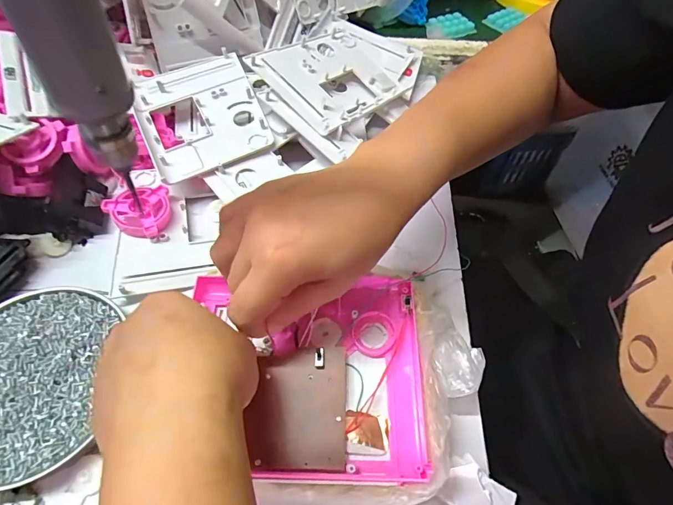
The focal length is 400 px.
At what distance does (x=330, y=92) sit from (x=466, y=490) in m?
0.379

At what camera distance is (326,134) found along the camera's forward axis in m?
0.375

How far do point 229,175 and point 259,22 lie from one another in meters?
0.204

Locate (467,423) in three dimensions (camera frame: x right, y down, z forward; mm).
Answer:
(95, 123, 287)

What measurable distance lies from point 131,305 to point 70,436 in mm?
101

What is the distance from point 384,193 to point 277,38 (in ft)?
1.140

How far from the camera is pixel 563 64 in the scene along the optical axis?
0.955 feet

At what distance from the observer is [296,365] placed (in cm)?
26.9

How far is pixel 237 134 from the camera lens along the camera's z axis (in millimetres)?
388

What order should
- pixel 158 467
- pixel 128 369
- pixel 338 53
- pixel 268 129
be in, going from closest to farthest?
1. pixel 158 467
2. pixel 128 369
3. pixel 268 129
4. pixel 338 53

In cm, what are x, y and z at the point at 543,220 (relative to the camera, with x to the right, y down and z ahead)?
(51.1, -7.9, 98.1)

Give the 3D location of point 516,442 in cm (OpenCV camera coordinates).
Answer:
(13.3, 14.0, 29.2)

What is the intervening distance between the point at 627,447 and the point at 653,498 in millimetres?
27

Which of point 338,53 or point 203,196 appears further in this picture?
point 338,53

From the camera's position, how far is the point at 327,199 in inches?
8.70

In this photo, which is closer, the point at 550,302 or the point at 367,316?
the point at 367,316

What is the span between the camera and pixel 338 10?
50.6 centimetres

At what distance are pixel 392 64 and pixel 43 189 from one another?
390 millimetres

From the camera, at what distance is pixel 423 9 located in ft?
1.905

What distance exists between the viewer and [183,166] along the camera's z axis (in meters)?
0.370

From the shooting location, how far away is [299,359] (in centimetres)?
27.2

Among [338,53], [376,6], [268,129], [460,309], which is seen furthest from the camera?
[376,6]

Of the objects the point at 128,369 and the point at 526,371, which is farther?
the point at 526,371
